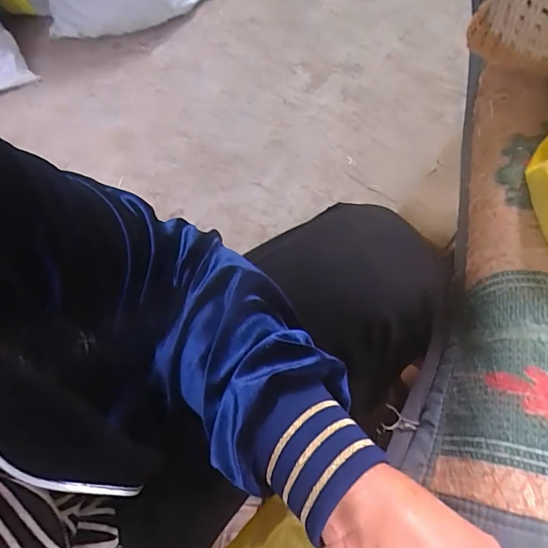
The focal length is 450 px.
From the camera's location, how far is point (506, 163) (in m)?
0.382

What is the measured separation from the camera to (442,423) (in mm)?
335

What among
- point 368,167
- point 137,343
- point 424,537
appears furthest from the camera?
point 368,167

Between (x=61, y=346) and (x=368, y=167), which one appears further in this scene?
(x=368, y=167)

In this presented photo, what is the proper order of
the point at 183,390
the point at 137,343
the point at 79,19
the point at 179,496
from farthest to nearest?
the point at 79,19, the point at 179,496, the point at 183,390, the point at 137,343

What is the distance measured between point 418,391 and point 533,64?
0.312 m

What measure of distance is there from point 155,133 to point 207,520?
861 mm

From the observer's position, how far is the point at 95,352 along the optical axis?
0.897ft

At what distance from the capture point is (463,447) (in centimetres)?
30.6

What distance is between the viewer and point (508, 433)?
28.8 cm

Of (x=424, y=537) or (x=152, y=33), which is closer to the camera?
(x=424, y=537)

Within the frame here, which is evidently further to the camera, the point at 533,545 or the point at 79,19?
the point at 79,19

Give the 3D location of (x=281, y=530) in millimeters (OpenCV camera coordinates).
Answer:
(6, 173, 316)

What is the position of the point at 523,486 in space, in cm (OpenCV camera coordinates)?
(15.4, 13.0, 27.2)

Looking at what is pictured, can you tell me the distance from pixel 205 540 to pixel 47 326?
30.9cm

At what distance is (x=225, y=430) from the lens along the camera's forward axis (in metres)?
0.275

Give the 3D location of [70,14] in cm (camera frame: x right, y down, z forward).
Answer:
(-47.7, -61.3, 108.8)

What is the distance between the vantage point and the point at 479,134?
0.435 metres

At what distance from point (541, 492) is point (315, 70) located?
1026 millimetres

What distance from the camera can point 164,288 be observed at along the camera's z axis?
1.005ft

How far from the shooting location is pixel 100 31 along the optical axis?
3.621ft

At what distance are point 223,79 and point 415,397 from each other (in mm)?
1016

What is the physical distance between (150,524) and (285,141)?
85.6cm
